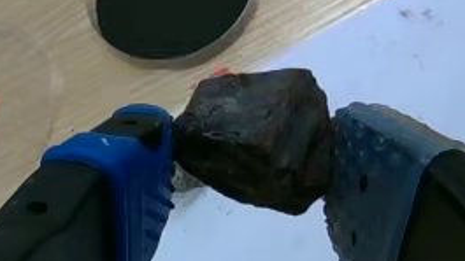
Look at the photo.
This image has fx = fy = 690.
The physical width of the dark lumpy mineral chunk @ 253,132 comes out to 32mm.
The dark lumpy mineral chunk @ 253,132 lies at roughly 134mm from the camera.
